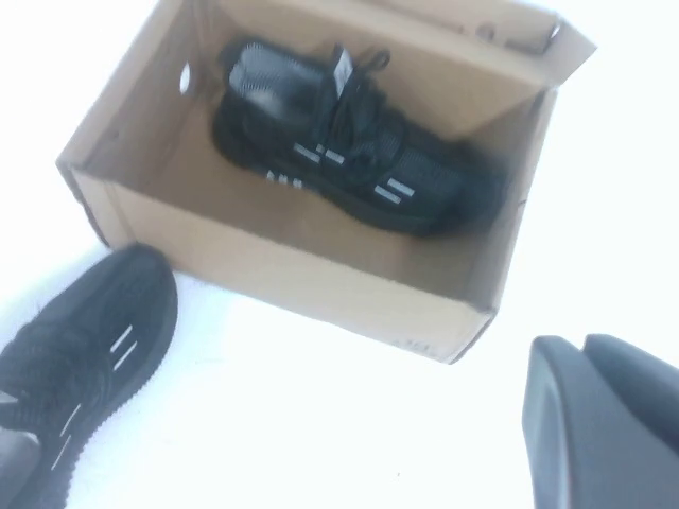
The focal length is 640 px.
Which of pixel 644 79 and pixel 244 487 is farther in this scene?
pixel 644 79

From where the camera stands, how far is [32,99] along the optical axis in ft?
1.876

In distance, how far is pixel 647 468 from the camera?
74 mm

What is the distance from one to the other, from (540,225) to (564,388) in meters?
0.497

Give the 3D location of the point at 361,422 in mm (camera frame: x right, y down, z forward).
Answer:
(23, 121, 481)

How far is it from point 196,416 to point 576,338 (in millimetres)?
306

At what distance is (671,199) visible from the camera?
586 mm

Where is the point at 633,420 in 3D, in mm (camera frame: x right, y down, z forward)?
(41, 21, 86)

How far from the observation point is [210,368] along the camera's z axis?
1.593 feet

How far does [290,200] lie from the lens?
0.549 metres

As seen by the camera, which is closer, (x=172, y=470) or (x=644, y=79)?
(x=172, y=470)

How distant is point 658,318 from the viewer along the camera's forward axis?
53.4 centimetres

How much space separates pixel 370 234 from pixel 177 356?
18.6 cm

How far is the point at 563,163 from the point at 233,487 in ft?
1.333

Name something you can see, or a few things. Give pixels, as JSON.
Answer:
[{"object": "box", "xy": [276, 255]}]

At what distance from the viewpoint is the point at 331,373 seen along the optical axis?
0.494 metres

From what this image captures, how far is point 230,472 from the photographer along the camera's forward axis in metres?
0.453
